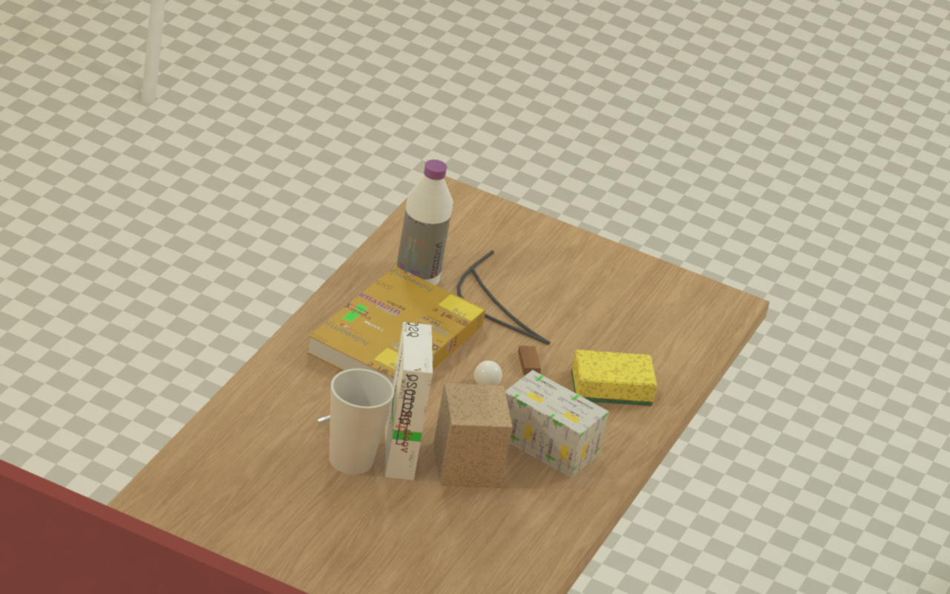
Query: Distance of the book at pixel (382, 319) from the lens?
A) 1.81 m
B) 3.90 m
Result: B)
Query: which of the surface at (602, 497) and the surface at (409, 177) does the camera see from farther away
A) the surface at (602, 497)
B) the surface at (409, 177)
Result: B)
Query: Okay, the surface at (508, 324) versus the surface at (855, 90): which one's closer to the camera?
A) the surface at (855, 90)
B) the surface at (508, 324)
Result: B)
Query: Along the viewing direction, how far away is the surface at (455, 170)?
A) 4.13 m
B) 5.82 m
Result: B)
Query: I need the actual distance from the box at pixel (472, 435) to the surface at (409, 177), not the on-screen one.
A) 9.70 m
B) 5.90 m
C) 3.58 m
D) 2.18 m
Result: D)
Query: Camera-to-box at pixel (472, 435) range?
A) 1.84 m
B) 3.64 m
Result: B)
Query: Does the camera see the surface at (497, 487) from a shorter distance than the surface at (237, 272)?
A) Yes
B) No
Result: A)
